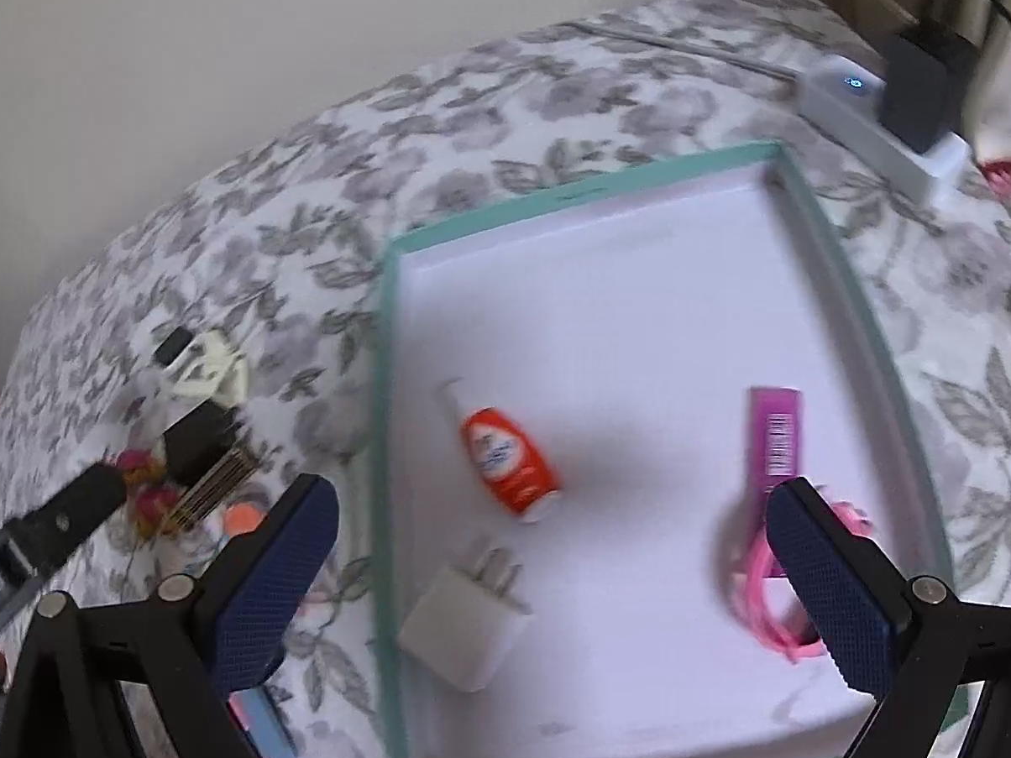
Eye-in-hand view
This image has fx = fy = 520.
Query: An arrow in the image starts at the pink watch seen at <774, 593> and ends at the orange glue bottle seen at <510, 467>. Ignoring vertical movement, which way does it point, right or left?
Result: left
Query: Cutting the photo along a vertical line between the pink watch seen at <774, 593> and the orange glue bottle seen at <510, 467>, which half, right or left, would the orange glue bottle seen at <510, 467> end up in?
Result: left
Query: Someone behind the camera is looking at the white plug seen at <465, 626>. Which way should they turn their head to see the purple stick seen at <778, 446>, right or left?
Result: right
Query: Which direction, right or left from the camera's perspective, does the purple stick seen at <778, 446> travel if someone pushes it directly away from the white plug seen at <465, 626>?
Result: right
